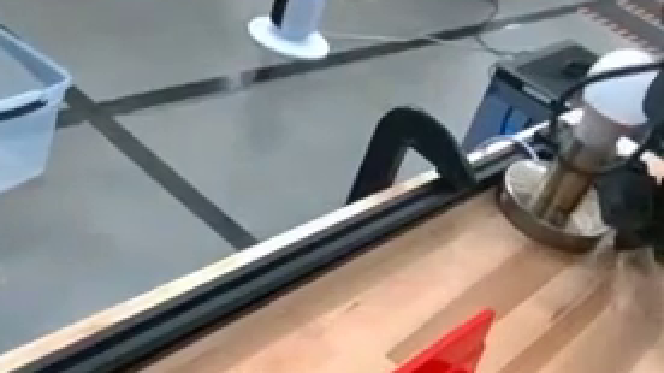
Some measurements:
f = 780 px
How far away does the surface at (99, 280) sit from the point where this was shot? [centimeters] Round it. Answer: 169 cm
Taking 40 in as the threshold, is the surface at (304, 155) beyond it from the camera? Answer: yes
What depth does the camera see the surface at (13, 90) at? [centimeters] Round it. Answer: 192 cm
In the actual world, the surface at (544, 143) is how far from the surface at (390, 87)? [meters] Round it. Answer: 2.22 m
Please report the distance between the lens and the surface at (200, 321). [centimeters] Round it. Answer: 43 cm
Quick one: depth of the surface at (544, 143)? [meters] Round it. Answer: 0.72 m
